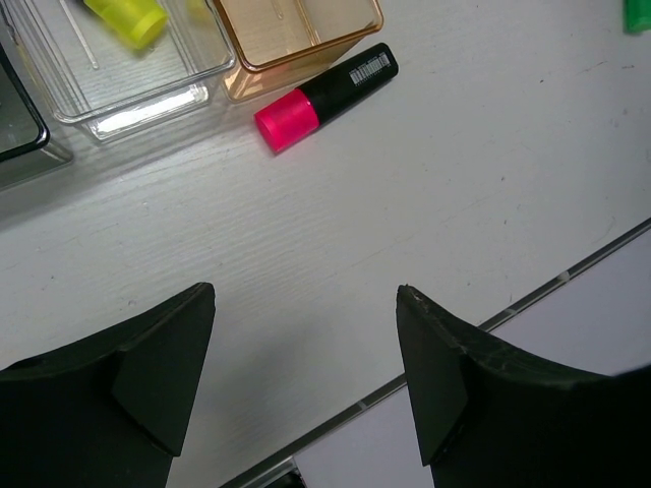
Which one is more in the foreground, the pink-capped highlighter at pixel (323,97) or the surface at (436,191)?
the pink-capped highlighter at pixel (323,97)
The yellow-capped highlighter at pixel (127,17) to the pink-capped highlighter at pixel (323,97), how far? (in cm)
11.4 cm
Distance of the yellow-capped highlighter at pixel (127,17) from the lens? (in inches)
8.1 in
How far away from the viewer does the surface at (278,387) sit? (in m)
0.267 m
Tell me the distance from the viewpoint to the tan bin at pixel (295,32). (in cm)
25.4 cm
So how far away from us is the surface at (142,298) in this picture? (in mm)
234 mm
